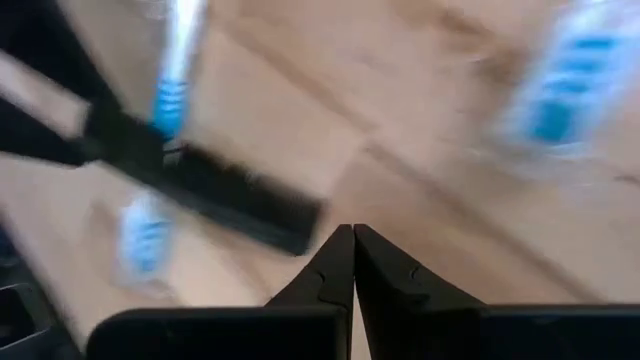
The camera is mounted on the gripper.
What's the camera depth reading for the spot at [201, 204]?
14.3cm.
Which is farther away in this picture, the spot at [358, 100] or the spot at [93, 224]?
The spot at [93, 224].
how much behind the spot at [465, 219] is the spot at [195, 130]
5.5cm.
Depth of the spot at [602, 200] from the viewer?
9.1cm.
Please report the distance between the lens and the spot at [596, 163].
9.1cm.
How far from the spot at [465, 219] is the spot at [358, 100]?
5.7cm.
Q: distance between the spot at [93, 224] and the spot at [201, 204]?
12.0cm.
